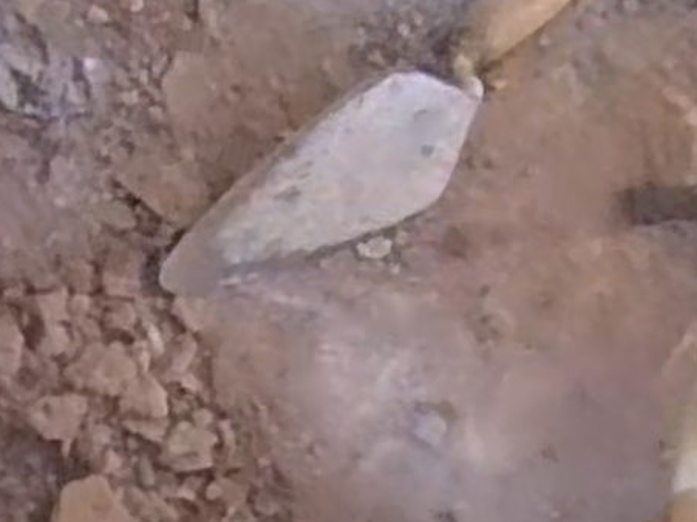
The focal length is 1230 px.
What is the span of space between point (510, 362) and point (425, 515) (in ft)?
0.27

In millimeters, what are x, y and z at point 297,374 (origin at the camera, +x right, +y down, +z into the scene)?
(-24, 53, 573)

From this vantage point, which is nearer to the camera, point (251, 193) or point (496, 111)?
point (251, 193)

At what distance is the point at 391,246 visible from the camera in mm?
584

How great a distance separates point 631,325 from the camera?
0.61 metres

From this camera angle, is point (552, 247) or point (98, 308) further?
point (552, 247)

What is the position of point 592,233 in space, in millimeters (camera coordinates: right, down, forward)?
(118, -13, 613)

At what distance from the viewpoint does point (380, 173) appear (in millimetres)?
559

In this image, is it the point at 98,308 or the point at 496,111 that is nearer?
the point at 98,308

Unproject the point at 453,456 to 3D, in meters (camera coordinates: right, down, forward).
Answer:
(0.049, 0.092, 0.584)

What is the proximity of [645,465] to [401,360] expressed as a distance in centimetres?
12.4

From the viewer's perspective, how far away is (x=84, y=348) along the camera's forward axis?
53.6 centimetres

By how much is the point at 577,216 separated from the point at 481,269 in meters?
0.06

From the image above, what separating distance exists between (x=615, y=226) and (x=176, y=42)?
9.11 inches

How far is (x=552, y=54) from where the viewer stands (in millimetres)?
617

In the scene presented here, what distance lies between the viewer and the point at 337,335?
0.58 metres

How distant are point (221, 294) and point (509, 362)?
14.0 centimetres

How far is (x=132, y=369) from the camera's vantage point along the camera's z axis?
0.53m

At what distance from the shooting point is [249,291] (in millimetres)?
566

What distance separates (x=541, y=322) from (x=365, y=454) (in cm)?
10.6

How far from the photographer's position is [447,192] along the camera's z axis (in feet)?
1.95
